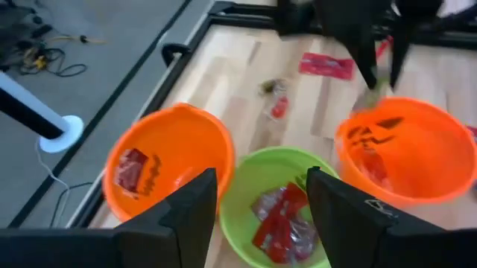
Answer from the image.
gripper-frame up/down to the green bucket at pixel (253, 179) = 4.8 inches down
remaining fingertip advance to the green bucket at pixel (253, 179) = 8.3 inches
